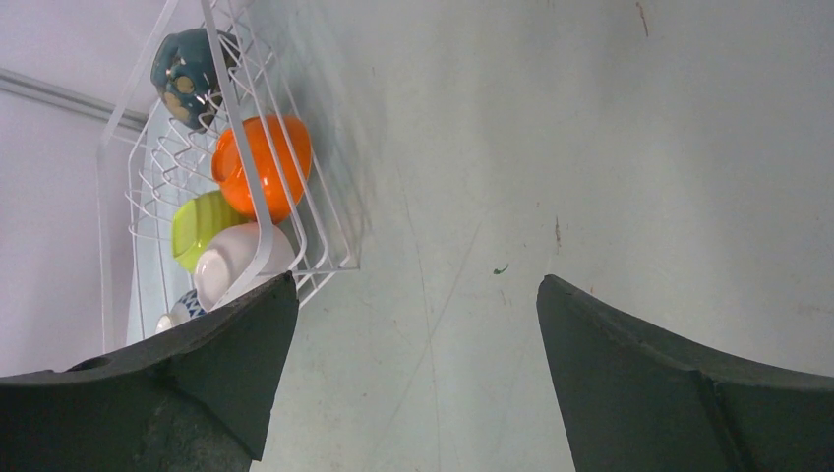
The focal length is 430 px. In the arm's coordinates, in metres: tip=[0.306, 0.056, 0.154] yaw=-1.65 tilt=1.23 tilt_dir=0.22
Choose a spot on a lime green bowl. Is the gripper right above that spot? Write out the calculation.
Lime green bowl: pixel (204, 216)
Going straight down, the gripper lands at: (572, 304)
Offset right in the picture ~ -0.352 m
Offset up in the picture ~ 0.104 m
Picture right, in the arm's axes = (cos(yaw), sin(yaw)) = (cos(-1.65), sin(-1.65)) = (-0.079, -0.997)
Picture up, in the arm's axes = (-sin(yaw), cos(yaw)) = (0.997, -0.079)
Move = offset right * picture right + offset up * picture up = -0.352 * (-0.079, -0.997) + 0.104 * (0.997, -0.079) = (0.131, 0.343) m
New position = tip + move = (0.306, 0.056) + (0.131, 0.343) = (0.437, 0.399) m
Distance to move = sqrt(0.131**2 + 0.343**2) = 0.367 m
Lined up (within 0.02 m)? 0.367 >= 0.02, so no
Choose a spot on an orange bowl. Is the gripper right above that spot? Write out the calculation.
Orange bowl: pixel (227, 166)
Going straight down, the gripper lands at: (572, 304)
Offset right in the picture ~ -0.286 m
Offset up in the picture ~ 0.139 m
Picture right, in the arm's axes = (cos(yaw), sin(yaw)) = (cos(-1.65), sin(-1.65)) = (-0.079, -0.997)
Picture up, in the arm's axes = (-sin(yaw), cos(yaw)) = (0.997, -0.079)
Move = offset right * picture right + offset up * picture up = -0.286 * (-0.079, -0.997) + 0.139 * (0.997, -0.079) = (0.161, 0.274) m
New position = tip + move = (0.306, 0.056) + (0.161, 0.274) = (0.467, 0.330) m
Distance to move = sqrt(0.161**2 + 0.274**2) = 0.318 m
Lined up (within 0.02 m)? 0.318 >= 0.02, so no
